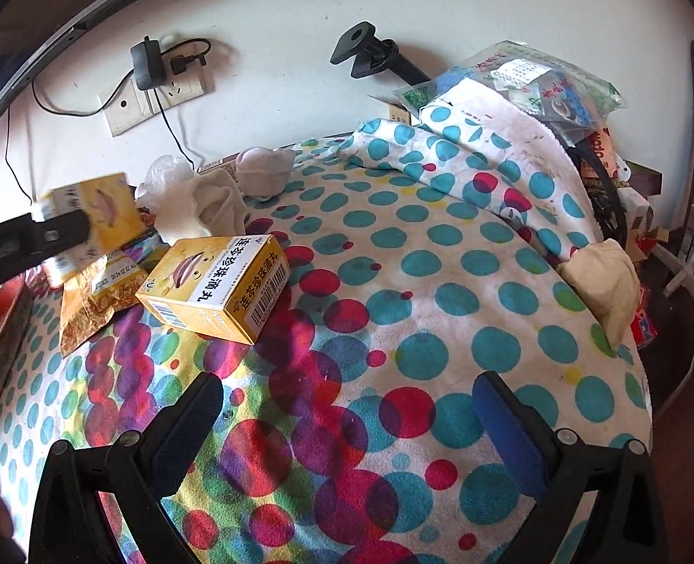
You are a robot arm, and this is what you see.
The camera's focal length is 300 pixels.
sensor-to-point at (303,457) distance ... 10.2 cm
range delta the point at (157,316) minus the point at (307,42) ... -15.1 cm
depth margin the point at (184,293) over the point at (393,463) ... 4.1 cm
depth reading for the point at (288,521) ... 8.3 cm
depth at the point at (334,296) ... 16.5 cm
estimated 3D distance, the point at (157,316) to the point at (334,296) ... 11.6 cm
